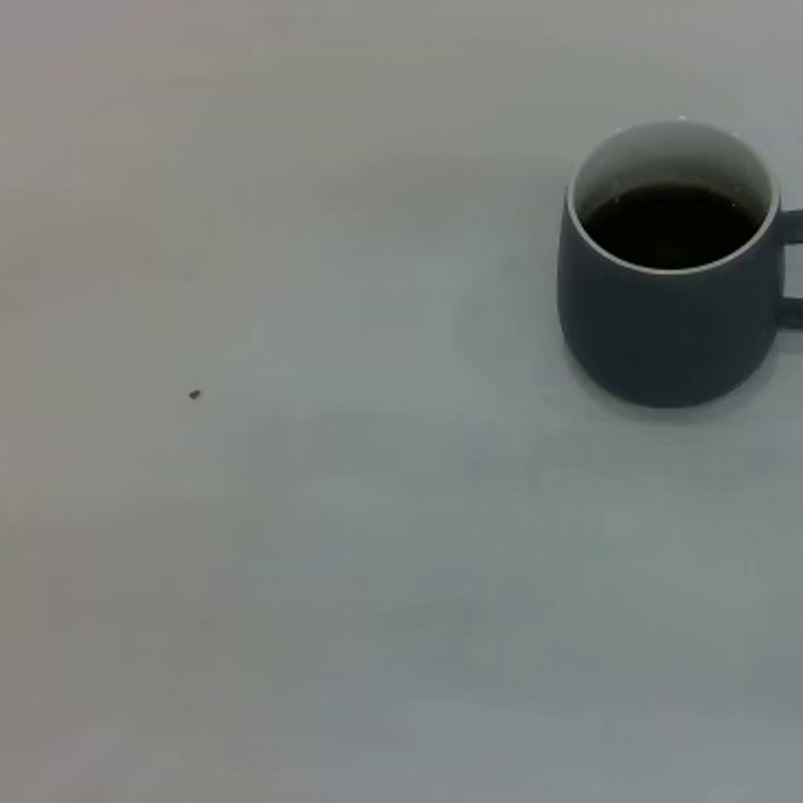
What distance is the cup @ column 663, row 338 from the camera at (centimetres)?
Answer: ~52.1 cm
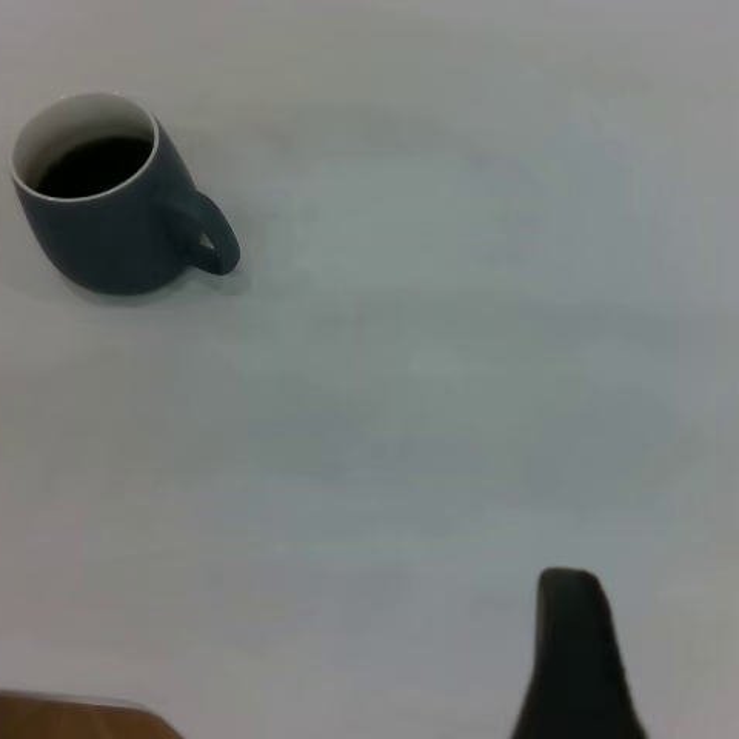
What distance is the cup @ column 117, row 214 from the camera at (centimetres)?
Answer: ~50.4 cm
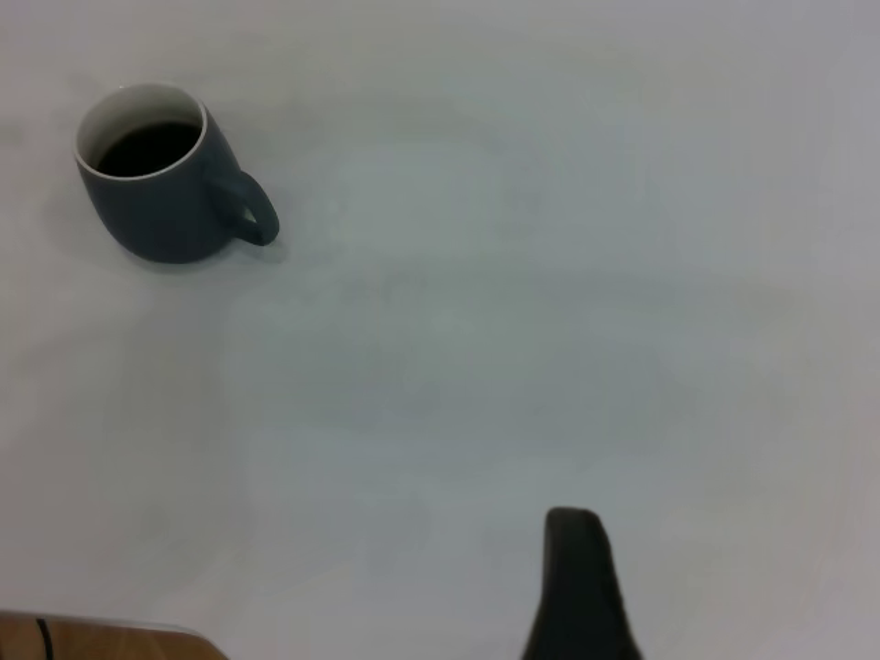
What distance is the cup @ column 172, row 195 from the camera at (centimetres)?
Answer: ~50.7 cm
